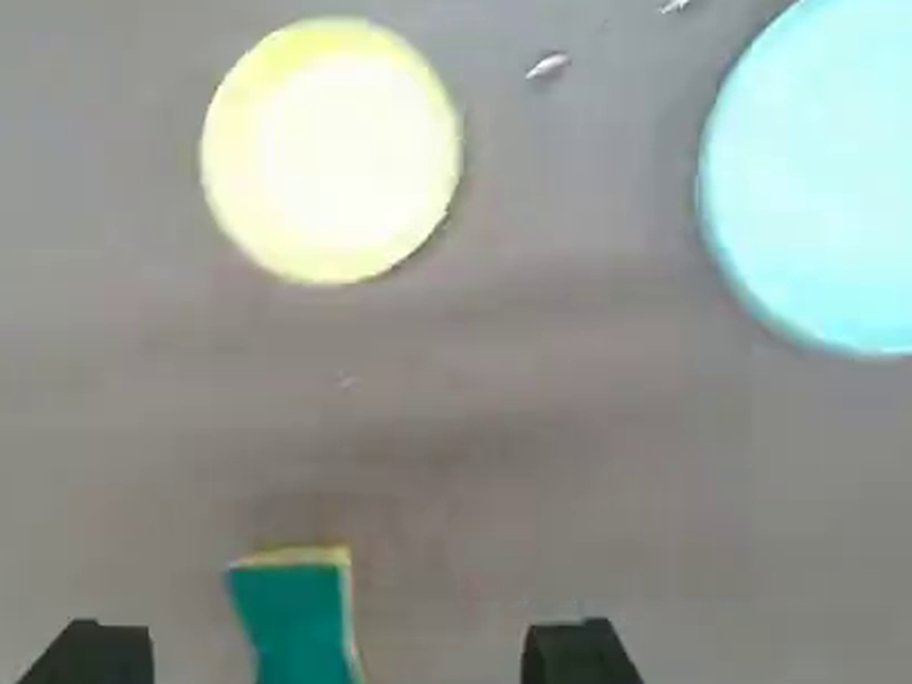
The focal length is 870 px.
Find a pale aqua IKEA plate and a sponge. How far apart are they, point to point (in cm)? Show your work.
Pale aqua IKEA plate: pixel (904, 176), depth ~ 42.1 cm
Sponge: pixel (293, 590), depth ~ 48.4 cm
Difference in the image plane ~ 37.4 cm
Depth difference = 48.4 - 42.1 = 6.3 cm
Straight-line distance = sqrt(difference in the image plane**2 + depth difference**2) = sqrt(37.4**2 + 6.3**2) = 37.9 cm
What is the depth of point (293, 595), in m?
0.485
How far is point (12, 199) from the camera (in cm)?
47.3
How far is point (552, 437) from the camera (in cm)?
47.5
